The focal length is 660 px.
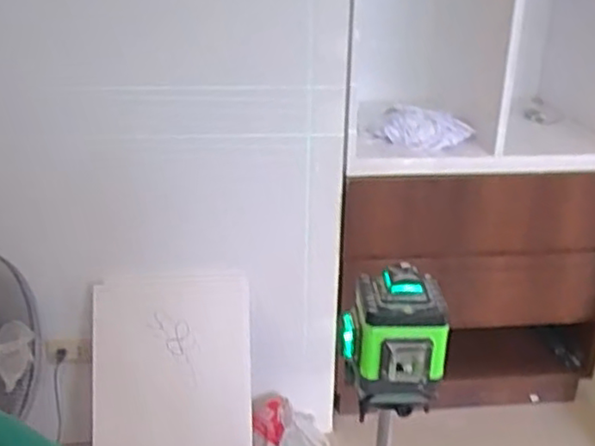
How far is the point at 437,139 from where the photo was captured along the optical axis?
1.594 meters

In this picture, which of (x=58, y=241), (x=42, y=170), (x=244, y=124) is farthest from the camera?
(x=58, y=241)

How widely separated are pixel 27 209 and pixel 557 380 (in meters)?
1.533

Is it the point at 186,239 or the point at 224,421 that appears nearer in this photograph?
the point at 224,421

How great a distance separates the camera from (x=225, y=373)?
153.3 cm

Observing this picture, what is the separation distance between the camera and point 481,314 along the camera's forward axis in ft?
5.761

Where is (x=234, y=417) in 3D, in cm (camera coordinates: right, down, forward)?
(-14.7, 45.3, 155.2)

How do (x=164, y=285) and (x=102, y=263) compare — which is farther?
(x=102, y=263)

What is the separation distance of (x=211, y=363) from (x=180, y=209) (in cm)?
38.7

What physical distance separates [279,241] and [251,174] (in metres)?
0.234

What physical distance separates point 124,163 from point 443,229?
0.781 m

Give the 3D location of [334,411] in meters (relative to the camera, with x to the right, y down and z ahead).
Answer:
(0.106, 0.543, 1.903)

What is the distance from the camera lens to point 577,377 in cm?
192.1

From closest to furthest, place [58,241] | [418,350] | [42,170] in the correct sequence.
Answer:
[418,350]
[42,170]
[58,241]

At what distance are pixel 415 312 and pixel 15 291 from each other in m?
1.145

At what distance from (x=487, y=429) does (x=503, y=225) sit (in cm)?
67.1

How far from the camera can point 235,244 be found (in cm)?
170.3

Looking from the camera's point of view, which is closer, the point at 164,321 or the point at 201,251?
the point at 164,321

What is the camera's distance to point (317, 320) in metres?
1.824

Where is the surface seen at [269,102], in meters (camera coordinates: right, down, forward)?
(-0.058, -0.254, 1.402)

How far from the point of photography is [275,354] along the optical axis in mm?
1884

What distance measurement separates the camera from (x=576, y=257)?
5.530ft

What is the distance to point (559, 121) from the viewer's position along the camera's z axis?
1893 mm
